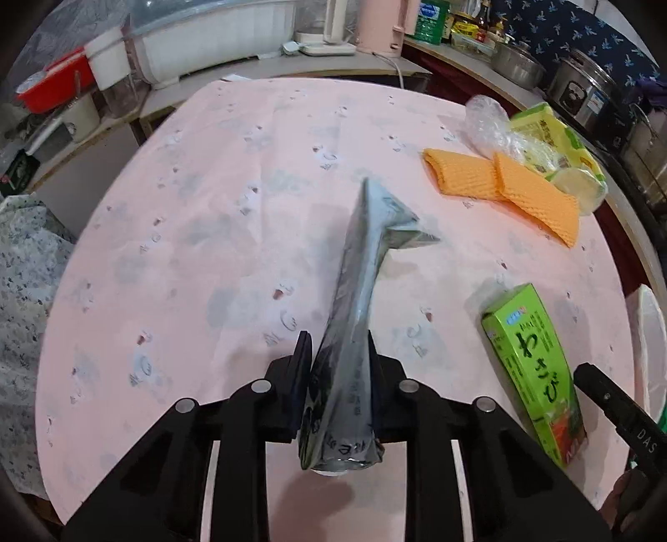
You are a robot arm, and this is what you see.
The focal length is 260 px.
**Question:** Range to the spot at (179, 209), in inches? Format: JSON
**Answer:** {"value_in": 7.4}

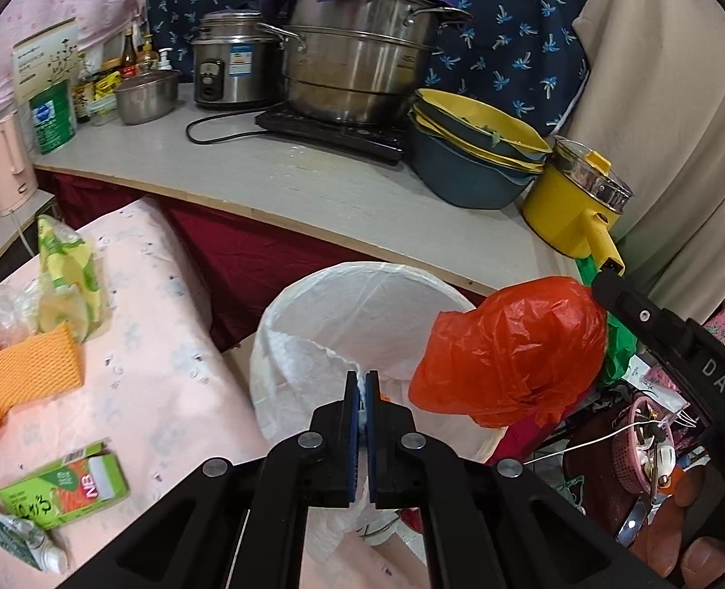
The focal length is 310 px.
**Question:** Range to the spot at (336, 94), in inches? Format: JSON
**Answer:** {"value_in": 17.3}

